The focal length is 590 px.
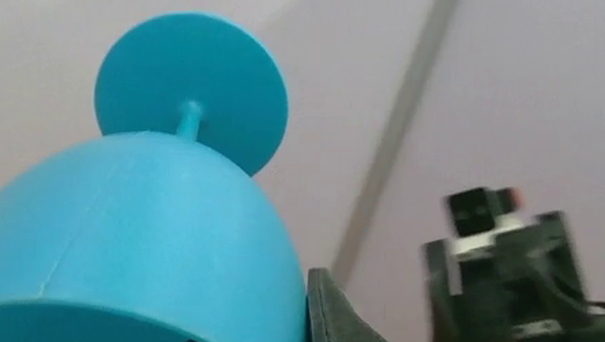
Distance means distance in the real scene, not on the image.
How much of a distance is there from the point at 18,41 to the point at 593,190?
761mm

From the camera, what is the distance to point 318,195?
1011 mm

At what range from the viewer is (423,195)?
3.419 feet

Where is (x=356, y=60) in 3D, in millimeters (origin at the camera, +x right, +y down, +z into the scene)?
(83, -171, 929)

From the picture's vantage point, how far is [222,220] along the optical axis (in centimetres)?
10.8

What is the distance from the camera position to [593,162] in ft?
2.762

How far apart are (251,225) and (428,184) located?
94.8cm

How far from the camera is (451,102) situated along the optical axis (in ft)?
3.295

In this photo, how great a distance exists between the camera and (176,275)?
0.088 metres

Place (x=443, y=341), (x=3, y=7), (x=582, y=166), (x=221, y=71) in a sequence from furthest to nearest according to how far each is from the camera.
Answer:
(x=582, y=166) → (x=3, y=7) → (x=443, y=341) → (x=221, y=71)

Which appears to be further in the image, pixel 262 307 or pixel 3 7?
pixel 3 7

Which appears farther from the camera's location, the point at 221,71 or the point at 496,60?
the point at 496,60

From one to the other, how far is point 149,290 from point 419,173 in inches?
39.09

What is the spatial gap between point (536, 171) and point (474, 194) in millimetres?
433

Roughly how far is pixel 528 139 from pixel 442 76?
19.1cm

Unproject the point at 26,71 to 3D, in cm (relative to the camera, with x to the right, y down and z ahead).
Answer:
(-28.8, -10.3, 61.4)

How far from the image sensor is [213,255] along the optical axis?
0.097m

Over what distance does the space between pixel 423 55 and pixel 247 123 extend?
843 mm

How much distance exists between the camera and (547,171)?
888 millimetres

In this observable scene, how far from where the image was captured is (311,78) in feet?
2.895

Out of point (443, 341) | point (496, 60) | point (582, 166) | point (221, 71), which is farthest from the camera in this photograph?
point (496, 60)

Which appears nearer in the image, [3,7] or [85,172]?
[85,172]

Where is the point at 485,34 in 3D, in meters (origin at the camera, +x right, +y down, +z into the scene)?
(0.296, -0.219, 0.965)
